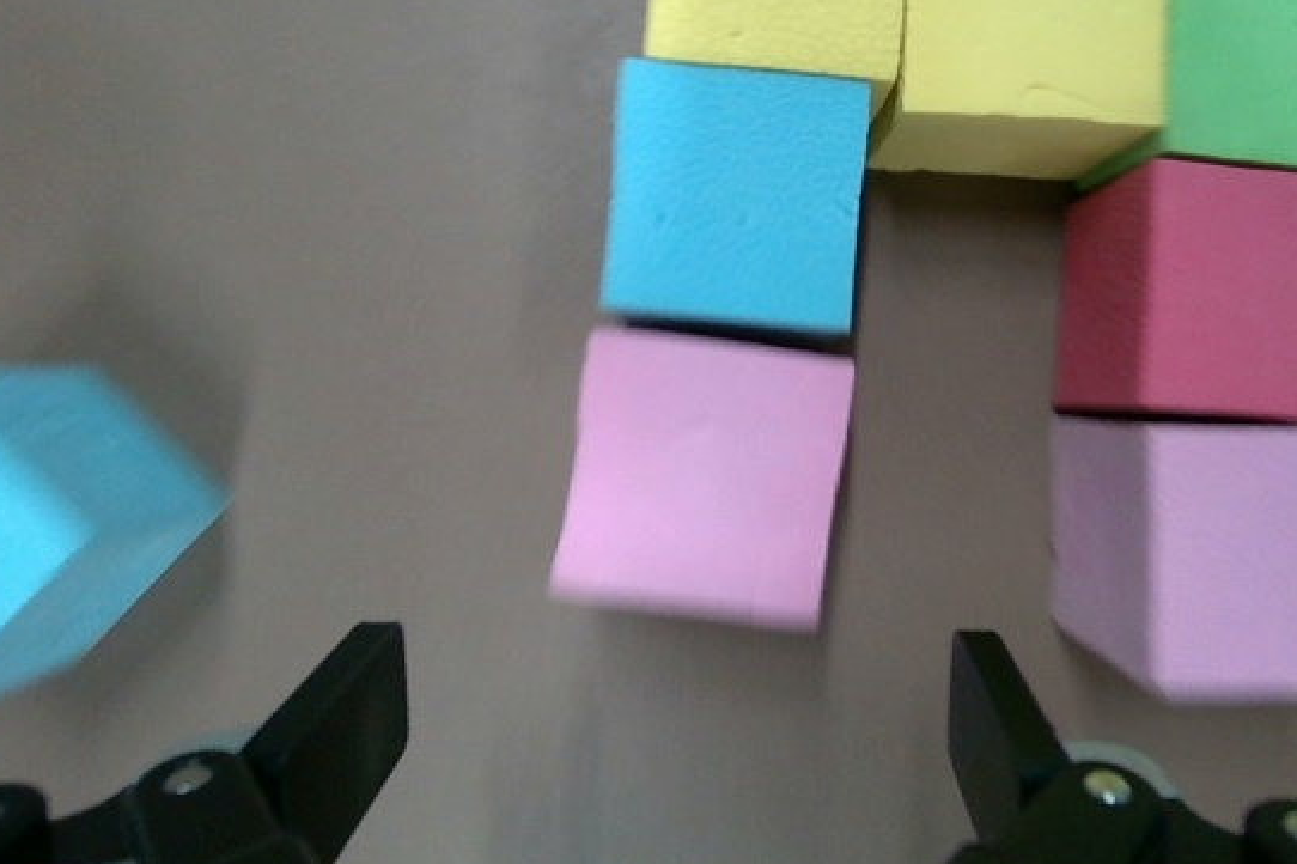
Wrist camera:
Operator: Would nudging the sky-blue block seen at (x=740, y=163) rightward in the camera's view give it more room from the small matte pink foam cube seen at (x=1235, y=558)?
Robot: no
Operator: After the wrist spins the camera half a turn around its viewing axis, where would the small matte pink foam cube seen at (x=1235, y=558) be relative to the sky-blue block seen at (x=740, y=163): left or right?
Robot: left
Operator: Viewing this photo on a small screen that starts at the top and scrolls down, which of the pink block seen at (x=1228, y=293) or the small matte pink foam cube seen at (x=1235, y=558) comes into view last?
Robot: the small matte pink foam cube
